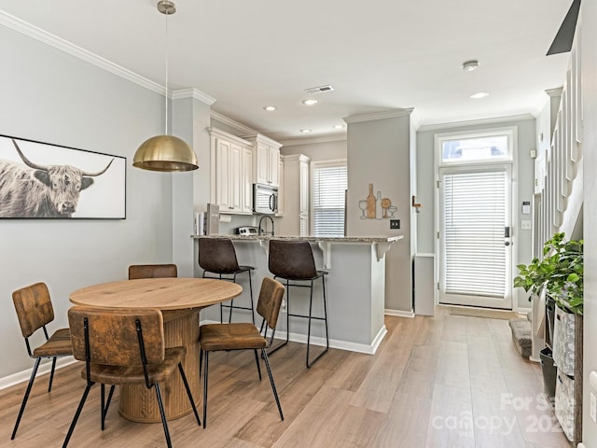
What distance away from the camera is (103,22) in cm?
271

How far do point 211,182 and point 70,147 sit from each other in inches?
63.3

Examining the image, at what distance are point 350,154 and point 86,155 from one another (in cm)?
325

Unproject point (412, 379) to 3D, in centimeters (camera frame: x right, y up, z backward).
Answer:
(89, -121, -282)

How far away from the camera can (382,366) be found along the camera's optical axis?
10.1 feet

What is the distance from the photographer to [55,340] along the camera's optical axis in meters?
2.28

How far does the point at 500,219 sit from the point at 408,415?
380cm

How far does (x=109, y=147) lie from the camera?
3.46 meters

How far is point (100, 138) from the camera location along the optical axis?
337 centimetres

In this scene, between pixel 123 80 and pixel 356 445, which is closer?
pixel 356 445

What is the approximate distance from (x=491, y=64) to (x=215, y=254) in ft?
10.5

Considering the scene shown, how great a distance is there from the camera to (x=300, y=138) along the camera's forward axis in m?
6.39

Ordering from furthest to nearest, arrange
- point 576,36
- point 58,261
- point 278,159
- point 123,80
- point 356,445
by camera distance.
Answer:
point 278,159 → point 123,80 → point 58,261 → point 576,36 → point 356,445

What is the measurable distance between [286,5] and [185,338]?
7.66ft

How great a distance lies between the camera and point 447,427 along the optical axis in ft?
7.09

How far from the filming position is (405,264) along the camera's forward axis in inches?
189

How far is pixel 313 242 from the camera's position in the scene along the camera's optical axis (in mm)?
3473

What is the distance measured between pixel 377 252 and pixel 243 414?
1.91 meters

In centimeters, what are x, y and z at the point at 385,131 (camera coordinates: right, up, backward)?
(117, 125, -489)

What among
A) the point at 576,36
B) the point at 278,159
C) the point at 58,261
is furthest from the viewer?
the point at 278,159

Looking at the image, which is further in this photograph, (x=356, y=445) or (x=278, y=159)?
(x=278, y=159)

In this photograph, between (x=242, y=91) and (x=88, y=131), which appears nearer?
(x=88, y=131)

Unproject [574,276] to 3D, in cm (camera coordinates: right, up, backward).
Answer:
(145, -28, -191)
